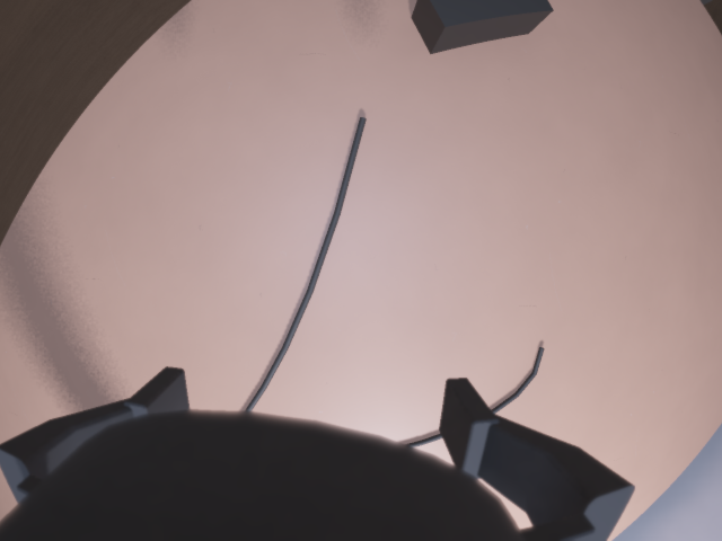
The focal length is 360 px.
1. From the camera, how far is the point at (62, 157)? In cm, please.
19.7 centimeters.
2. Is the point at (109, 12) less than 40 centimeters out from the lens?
Nope.
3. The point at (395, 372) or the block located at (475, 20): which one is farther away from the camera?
The point at (395, 372).
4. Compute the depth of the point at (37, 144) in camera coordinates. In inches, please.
39.9 inches.
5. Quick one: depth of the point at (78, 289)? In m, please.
0.212 meters.
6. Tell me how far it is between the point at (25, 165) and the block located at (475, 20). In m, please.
1.780 meters.
